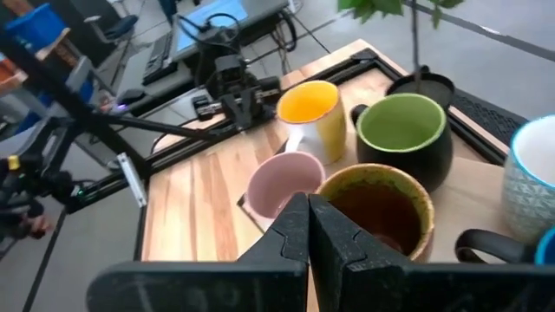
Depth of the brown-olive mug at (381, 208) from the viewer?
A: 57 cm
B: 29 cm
B
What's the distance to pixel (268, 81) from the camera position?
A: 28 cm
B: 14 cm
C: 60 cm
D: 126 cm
C
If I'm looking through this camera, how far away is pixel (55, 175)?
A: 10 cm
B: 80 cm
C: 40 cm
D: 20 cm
B
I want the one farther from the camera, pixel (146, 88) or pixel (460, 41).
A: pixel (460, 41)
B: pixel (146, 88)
A
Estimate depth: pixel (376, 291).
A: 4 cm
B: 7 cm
A
